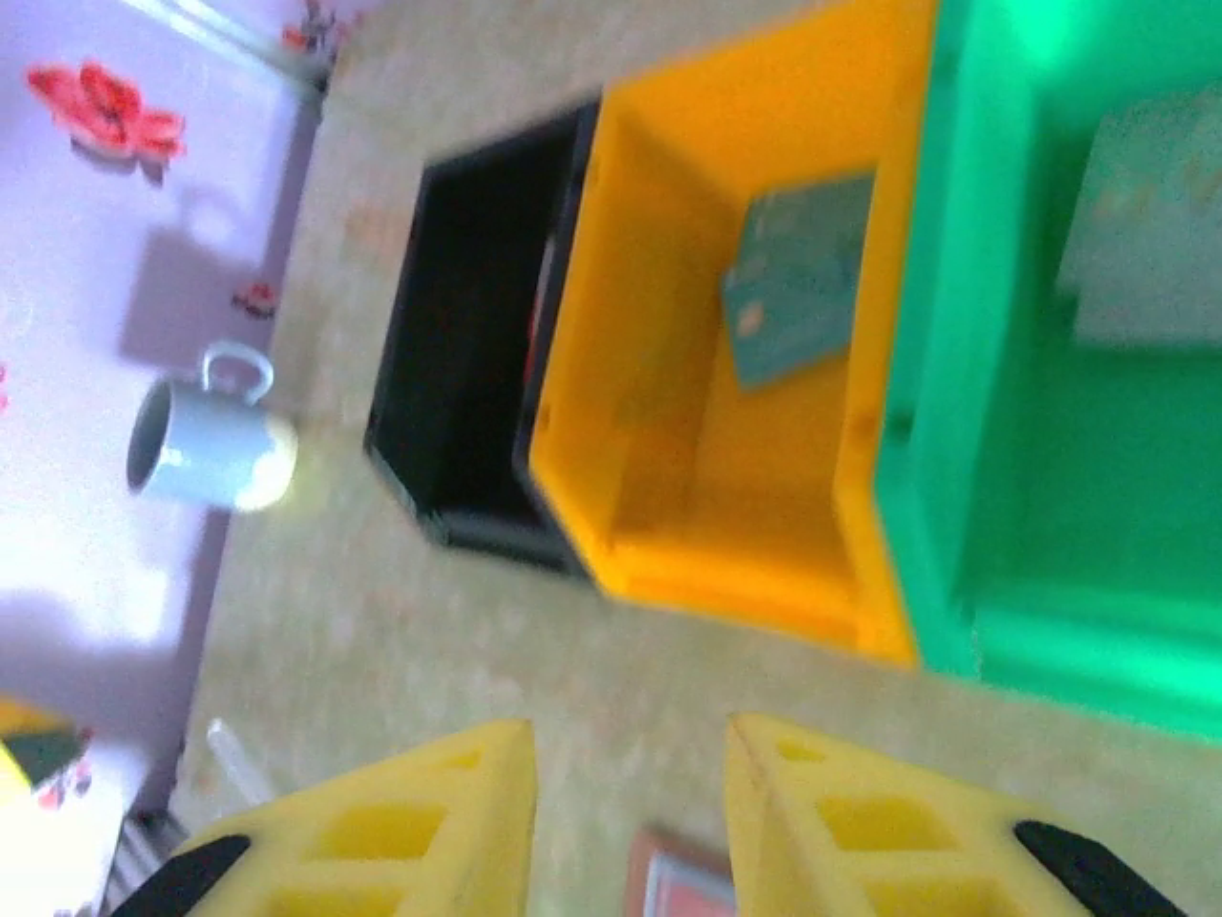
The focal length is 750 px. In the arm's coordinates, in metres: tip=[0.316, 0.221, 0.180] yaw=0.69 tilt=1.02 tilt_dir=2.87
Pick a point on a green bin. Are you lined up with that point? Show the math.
Green bin: pixel (1070, 535)
Where the gripper would land, going straight down: (1030, 727)
Gap right in the image ~ 0.022 m
Gap up in the image ~ 0.050 m
Image right, in the arm's axes = (cos(yaw), sin(yaw)) = (cos(0.69), sin(0.69)) = (0.771, 0.637)
Image up, in the arm's axes = (-sin(yaw), cos(yaw)) = (-0.637, 0.771)
Move = gap right * image right + gap up * image up = 0.022 * (0.771, 0.637) + 0.050 * (-0.637, 0.771) = (-0.015, 0.053) m
Target = tip + move = (0.316, 0.221) + (-0.015, 0.053) = (0.301, 0.274) m
Length of the move = sqrt((-0.015)**2 + 0.053**2) = 0.055 m
Lined up (within 0.02 m)? 0.055 >= 0.02, so no
